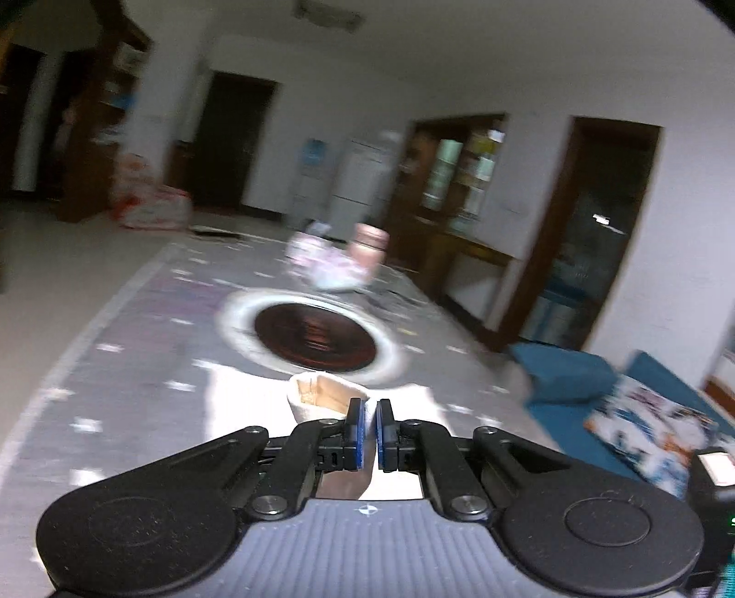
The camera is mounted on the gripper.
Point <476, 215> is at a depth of 9.4ft.
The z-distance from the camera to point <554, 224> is 7.5ft.
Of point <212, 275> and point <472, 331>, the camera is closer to point <212, 275>.
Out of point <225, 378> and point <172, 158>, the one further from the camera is point <172, 158>.
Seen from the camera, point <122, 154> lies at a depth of 9.2ft.
